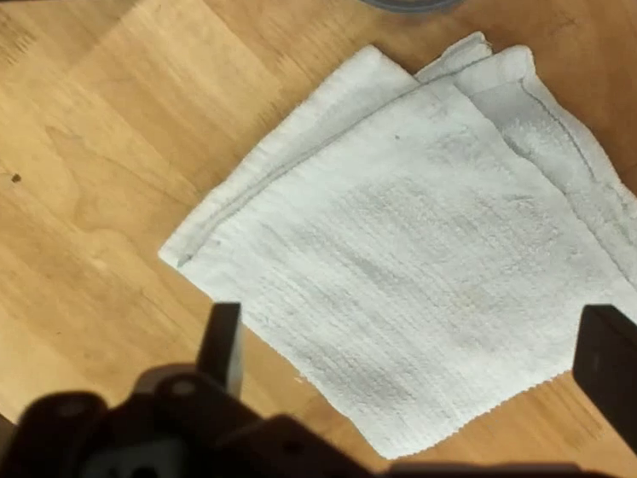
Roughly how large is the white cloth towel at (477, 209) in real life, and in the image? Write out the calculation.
True size ≈ 21.0 cm
Opposite edges: (283, 355), (585, 129)
Size in pixels = sqrt((585 - 283)^2 + (355 - 129)^2) = 377 px
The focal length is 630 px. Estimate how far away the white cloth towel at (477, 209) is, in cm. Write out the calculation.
Depth = focal length * true size / size in pixels = 630 * 21.0 / 377 = 35.1 cm
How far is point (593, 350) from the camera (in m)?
0.152
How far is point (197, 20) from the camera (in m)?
0.321
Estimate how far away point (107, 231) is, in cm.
37.4
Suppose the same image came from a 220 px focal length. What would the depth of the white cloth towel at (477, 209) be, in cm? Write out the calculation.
Depth = focal length * true size / size in pixels = 220 * 21.0 / 377 = 12.3 cm
